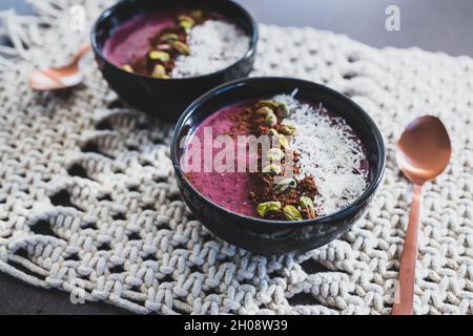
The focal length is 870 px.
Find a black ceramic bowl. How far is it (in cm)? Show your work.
Position in the image: (276, 229)
Edges: (173, 162), (382, 176)
Size in the image = sqrt((382 - 173)^2 + (176 - 162)^2) = 209 px
Actual size ≈ 12.9 cm
Distance = focal length * actual size / size in the image = 870 * 12.9 / 209 = 53.7 cm
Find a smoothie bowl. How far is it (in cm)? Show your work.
Position in the image: (276, 164)
Edges: (171, 153), (382, 172)
Size in the image = sqrt((382 - 171)^2 + (172 - 153)^2) = 212 px
Actual size ≈ 13.9 cm
Distance = focal length * actual size / size in the image = 870 * 13.9 / 212 = 57.0 cm
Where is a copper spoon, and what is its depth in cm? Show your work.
Position in the image: (419, 170)
Edges: (400, 313), (428, 116)
Size in the image = sqrt((428 - 400)^2 + (313 - 116)^2) = 199 px
Actual size ≈ 14.1 cm
Distance = focal length * actual size / size in the image = 870 * 14.1 / 199 = 61.6 cm
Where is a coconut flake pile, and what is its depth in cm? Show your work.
Position in the image: (326, 154)
Edges: (295, 91), (349, 203)
Size in the image = sqrt((349 - 295)^2 + (203 - 91)^2) = 124 px
Actual size ≈ 8.2 cm
Distance = focal length * actual size / size in the image = 870 * 8.2 / 124 = 57.5 cm
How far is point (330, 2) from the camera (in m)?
0.780
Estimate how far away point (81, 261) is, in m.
0.565
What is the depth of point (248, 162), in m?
0.577
